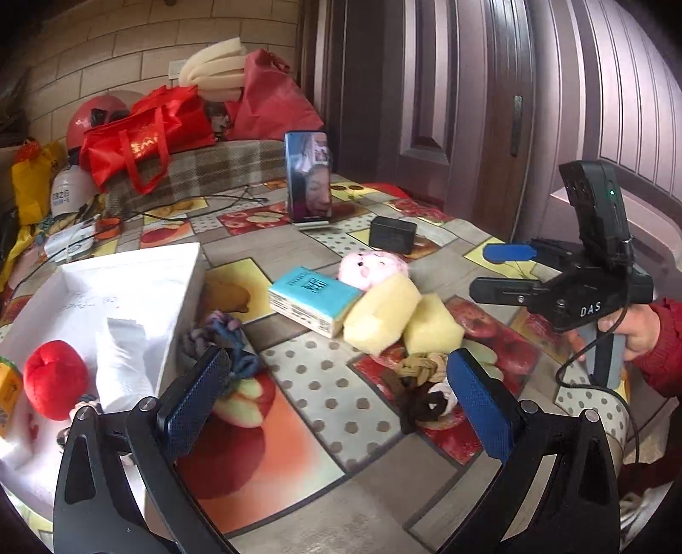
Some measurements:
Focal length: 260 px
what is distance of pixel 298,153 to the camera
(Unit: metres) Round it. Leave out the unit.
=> 0.39
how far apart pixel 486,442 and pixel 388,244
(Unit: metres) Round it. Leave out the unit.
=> 0.32
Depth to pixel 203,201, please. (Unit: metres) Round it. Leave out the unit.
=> 0.54
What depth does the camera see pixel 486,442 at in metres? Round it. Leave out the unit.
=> 0.06
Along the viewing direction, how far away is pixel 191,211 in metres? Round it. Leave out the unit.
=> 0.49
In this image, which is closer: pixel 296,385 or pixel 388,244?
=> pixel 296,385
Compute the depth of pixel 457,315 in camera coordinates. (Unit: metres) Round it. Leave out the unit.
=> 0.25
